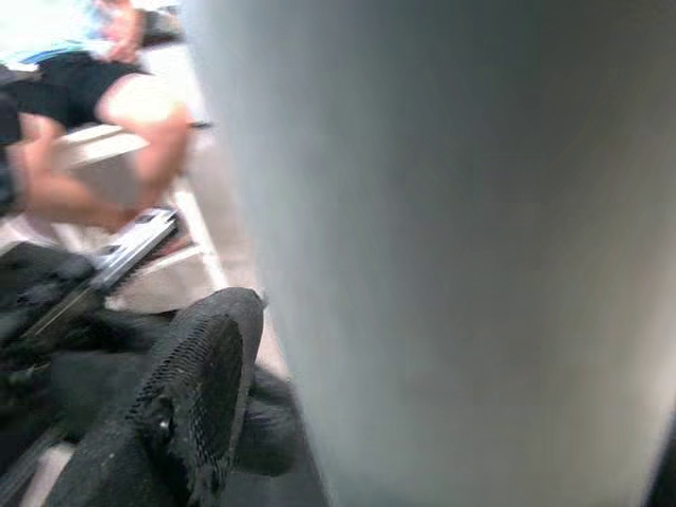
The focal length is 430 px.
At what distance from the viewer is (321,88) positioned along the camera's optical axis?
38 mm

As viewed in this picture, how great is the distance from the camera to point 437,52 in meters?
0.034

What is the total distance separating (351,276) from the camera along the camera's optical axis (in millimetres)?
51

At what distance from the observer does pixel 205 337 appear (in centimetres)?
7.4

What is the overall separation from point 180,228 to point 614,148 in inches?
6.35

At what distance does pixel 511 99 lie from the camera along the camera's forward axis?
31 millimetres

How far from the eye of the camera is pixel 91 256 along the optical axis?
14.6cm

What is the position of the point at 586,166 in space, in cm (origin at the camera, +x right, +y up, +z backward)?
(1.9, 0.7, -3.3)

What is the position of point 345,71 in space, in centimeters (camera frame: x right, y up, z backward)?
(0.1, 1.5, -3.6)

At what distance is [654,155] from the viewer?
0.032 metres

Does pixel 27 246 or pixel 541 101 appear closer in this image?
pixel 541 101

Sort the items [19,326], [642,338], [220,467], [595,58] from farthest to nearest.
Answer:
[19,326], [220,467], [642,338], [595,58]

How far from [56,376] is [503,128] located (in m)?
0.130

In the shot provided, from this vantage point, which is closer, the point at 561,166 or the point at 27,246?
the point at 561,166

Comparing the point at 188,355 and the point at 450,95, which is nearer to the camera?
the point at 450,95

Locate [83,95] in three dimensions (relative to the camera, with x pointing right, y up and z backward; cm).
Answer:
(-54.2, 32.9, -90.1)

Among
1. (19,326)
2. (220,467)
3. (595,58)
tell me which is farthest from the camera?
(19,326)

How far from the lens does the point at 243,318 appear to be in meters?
0.085

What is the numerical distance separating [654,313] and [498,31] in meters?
0.039

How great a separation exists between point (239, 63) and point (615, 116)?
32mm

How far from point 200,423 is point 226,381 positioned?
13 millimetres

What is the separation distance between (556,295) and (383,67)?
34 mm

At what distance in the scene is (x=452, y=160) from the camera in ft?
0.142
